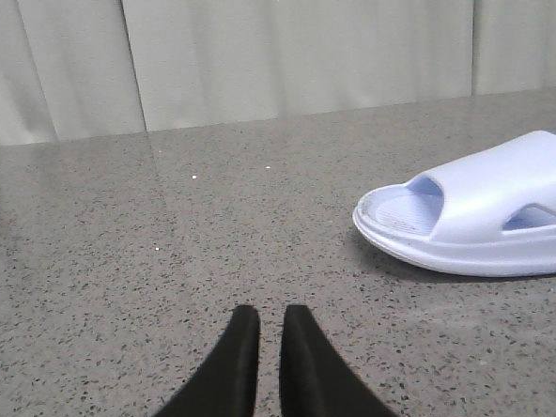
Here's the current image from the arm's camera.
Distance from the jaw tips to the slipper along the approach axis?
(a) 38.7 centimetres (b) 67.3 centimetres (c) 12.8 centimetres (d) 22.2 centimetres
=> c
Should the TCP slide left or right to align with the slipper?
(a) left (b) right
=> b
